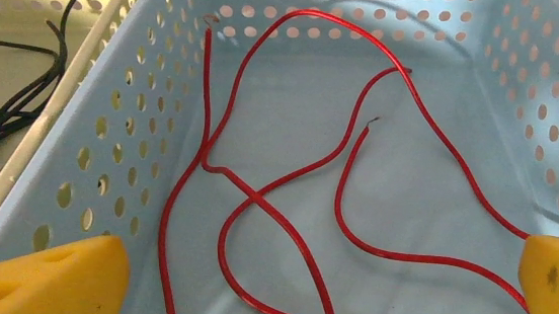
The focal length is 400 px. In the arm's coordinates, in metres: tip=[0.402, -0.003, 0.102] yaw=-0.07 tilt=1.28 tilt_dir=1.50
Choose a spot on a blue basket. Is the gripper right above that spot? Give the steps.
Blue basket: pixel (475, 10)
Going straight down, the gripper lands: below the picture
Error right in the picture: about 0.097 m
Error up in the picture: about 0.181 m
Picture right, in the arm's axes = (cos(yaw), sin(yaw)) = (cos(-0.07), sin(-0.07)) = (0.998, -0.070)
Picture up, in the arm's axes = (-sin(yaw), cos(yaw)) = (0.070, 0.998)
Move = error right * picture right + error up * picture up = 0.097 * (0.998, -0.070) + 0.181 * (0.070, 0.998) = (0.109, 0.174) m
Target = tip + move = (0.402, -0.003) + (0.109, 0.174) = (0.511, 0.171) m
Length of the move = sqrt(0.109^2 + 0.174^2) = 0.205 m
Lined up (within 0.02 m)? 0.205 >= 0.02, so no
